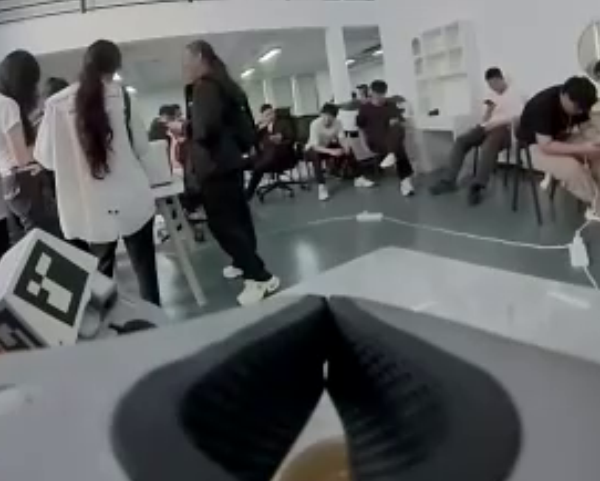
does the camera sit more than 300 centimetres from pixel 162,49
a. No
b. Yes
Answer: b. Yes
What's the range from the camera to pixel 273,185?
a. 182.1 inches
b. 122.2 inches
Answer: a. 182.1 inches
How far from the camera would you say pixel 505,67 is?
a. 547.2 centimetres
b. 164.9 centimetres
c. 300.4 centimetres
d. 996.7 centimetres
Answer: c. 300.4 centimetres
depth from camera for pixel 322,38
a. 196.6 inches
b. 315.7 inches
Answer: a. 196.6 inches
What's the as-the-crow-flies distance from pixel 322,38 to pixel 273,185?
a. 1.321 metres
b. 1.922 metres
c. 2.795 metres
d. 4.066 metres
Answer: c. 2.795 metres
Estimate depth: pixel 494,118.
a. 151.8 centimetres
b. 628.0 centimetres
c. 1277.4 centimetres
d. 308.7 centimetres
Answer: d. 308.7 centimetres
